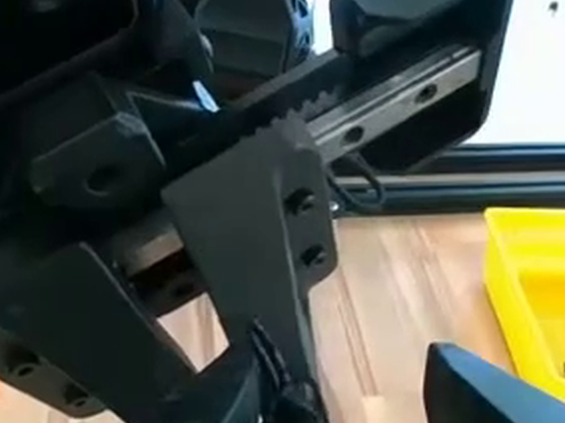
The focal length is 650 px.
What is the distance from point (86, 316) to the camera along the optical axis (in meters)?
0.115

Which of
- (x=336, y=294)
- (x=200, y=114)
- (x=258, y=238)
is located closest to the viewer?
(x=258, y=238)

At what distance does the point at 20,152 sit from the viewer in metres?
0.122

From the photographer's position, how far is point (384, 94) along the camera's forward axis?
0.147 m

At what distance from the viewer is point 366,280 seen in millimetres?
481

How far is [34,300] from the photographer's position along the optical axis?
113 mm

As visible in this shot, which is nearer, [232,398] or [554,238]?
[232,398]

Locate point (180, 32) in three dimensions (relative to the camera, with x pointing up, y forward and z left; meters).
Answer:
(0.034, 0.130, 0.020)

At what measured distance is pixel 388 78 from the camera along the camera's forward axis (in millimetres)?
148

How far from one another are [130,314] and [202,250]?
0.69 inches

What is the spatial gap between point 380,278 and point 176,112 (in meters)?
0.369

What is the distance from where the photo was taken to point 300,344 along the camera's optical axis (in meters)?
0.115

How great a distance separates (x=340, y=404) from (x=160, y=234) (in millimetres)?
287

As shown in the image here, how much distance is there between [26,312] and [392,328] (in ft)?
1.180

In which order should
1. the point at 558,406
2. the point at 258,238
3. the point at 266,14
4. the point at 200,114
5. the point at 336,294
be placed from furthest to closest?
the point at 336,294
the point at 266,14
the point at 200,114
the point at 258,238
the point at 558,406

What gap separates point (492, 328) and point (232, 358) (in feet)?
1.283

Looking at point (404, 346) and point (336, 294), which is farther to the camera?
point (336, 294)

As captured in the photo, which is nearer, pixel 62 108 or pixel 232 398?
pixel 232 398

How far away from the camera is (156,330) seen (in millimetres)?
120

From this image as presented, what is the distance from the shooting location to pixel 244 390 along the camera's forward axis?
0.278ft

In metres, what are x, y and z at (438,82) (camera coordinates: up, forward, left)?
(0.029, 0.150, -0.035)

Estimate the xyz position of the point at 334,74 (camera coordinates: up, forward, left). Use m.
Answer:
(0.029, 0.141, -0.011)

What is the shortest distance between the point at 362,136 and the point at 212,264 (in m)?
0.054
